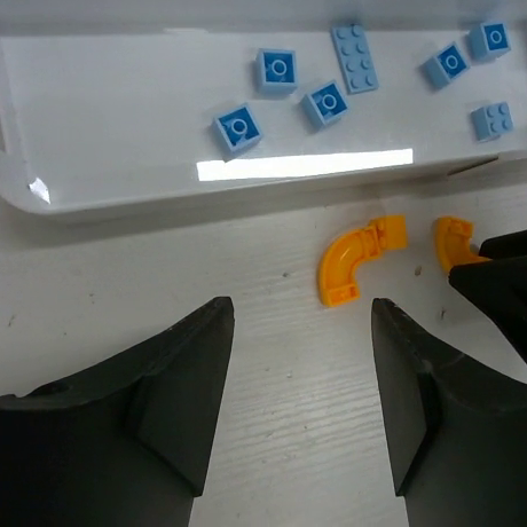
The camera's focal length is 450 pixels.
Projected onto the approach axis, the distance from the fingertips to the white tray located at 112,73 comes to 9.1 centimetres.
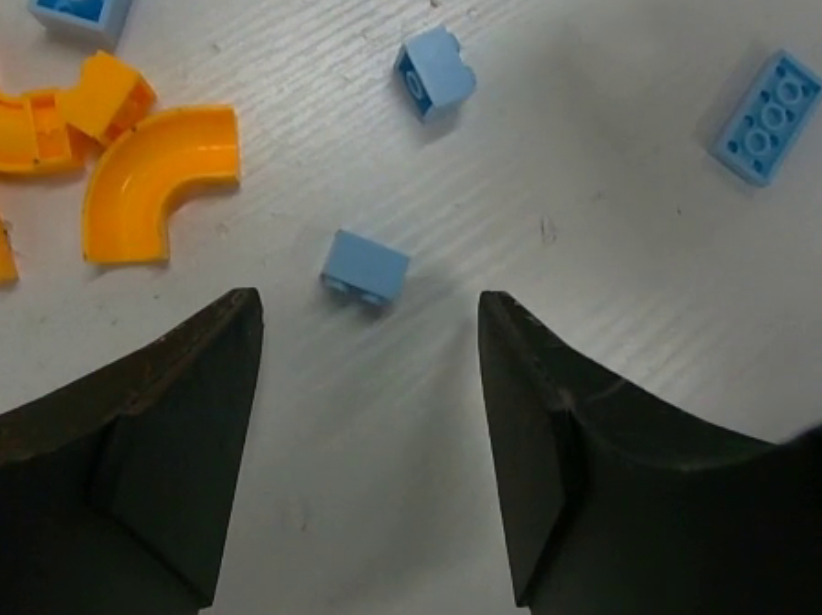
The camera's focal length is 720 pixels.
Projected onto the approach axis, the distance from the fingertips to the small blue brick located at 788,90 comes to 5.8 centimetres.
